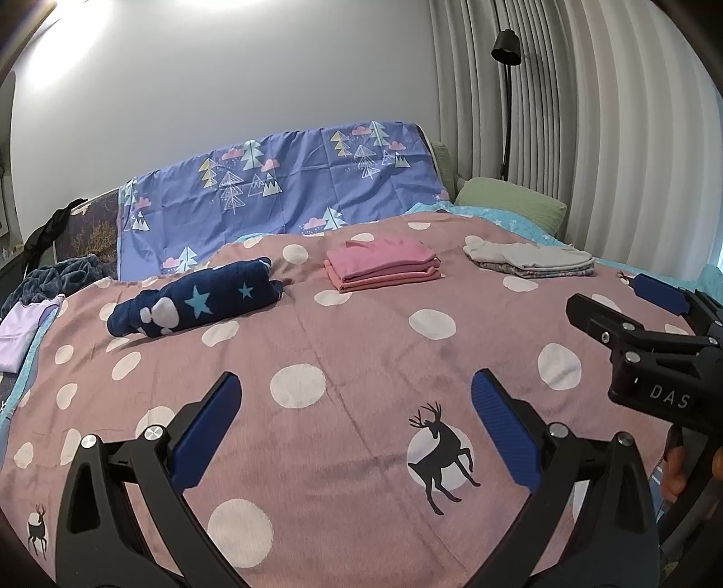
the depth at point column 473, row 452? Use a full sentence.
In this image, the depth of point column 473, row 452 is roughly 22.4 cm.
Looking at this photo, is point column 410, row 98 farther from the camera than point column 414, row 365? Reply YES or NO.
YES
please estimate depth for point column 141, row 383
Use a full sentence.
As far as I can tell, point column 141, row 383 is 30.5 cm from the camera.
